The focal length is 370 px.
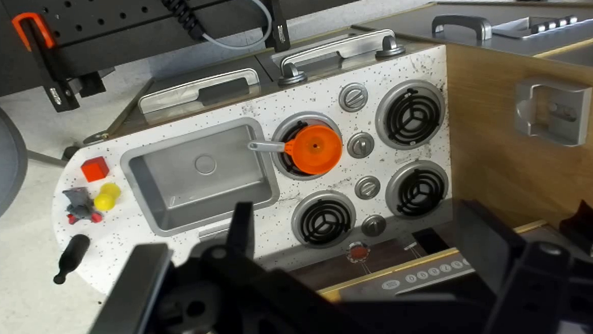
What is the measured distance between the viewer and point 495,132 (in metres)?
0.591

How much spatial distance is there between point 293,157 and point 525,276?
0.544 metres

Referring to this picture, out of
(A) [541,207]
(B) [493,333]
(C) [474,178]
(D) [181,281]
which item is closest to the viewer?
(B) [493,333]

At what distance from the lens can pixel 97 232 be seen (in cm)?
67.3

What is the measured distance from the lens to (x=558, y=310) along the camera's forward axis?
84 mm

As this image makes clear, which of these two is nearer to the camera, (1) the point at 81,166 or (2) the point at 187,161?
(1) the point at 81,166

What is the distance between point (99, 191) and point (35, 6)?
0.990ft

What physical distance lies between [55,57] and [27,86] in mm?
57

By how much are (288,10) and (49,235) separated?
1.187 m

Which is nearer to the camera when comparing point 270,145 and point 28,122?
point 270,145

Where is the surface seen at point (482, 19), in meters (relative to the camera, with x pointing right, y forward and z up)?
(0.294, 0.595, 0.233)

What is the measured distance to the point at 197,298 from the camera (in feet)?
0.366

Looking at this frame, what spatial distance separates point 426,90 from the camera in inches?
26.36

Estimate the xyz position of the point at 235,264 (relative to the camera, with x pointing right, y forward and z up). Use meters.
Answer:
(-0.018, 0.107, -0.028)

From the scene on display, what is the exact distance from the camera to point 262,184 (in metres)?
0.748

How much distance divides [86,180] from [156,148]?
0.441 ft

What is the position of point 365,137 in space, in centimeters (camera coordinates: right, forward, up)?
(12.7, 68.6, 5.5)

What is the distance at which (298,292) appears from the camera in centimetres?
8.9

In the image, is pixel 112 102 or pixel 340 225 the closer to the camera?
pixel 340 225

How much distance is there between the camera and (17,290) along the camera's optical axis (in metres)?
1.323

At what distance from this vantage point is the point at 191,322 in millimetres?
112

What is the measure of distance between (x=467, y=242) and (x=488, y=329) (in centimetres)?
8.1

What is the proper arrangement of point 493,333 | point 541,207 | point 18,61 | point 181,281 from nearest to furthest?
1. point 493,333
2. point 181,281
3. point 18,61
4. point 541,207
